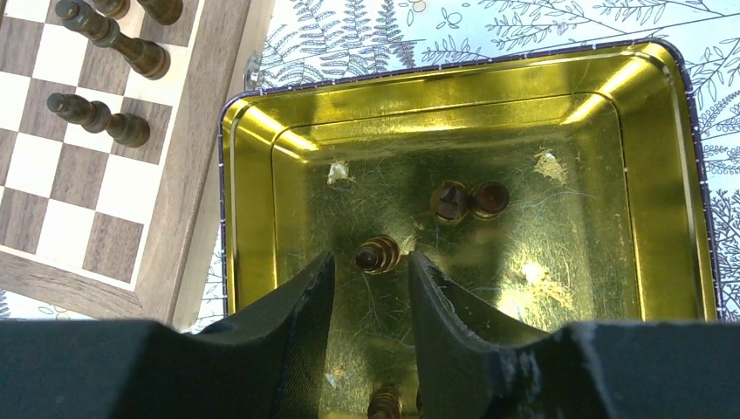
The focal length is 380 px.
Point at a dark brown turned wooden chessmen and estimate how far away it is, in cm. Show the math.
Location: (83, 113)
Opposite edges: (92, 132), (103, 103)
Span in the image = √((103 − 92)² + (132 − 103)²) = 31 px
True span ≈ 1.4 cm
Distance = focal length × true span / span in the image = 380 × 1.4 / 31 = 17.2 cm
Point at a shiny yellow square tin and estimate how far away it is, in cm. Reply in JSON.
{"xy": [564, 124], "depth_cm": 17.5}
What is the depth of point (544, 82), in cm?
15.0
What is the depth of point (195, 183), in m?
0.185
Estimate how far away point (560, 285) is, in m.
0.172
